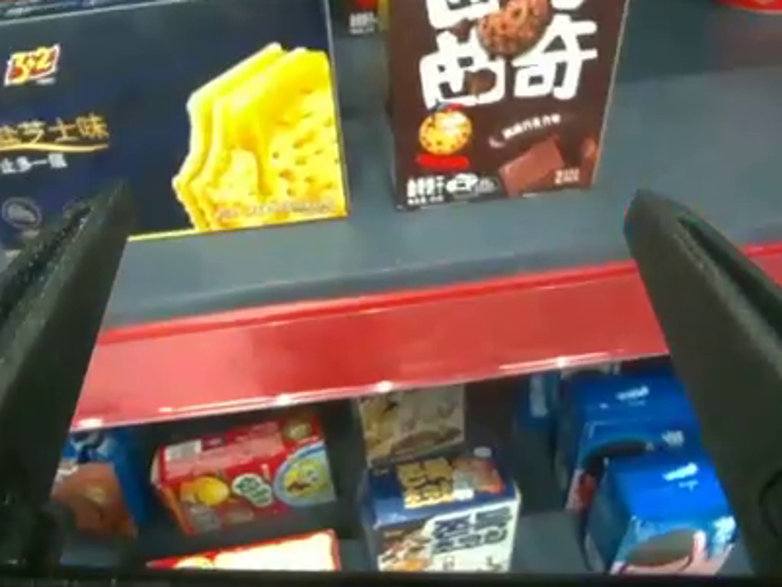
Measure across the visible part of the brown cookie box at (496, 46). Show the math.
True span: about 9.3 cm
Endpoints: (387, 46), (619, 46)
Apparent span = 619 - 387 = 232 px
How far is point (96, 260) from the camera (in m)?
0.106
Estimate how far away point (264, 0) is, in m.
0.228
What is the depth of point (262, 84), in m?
0.247
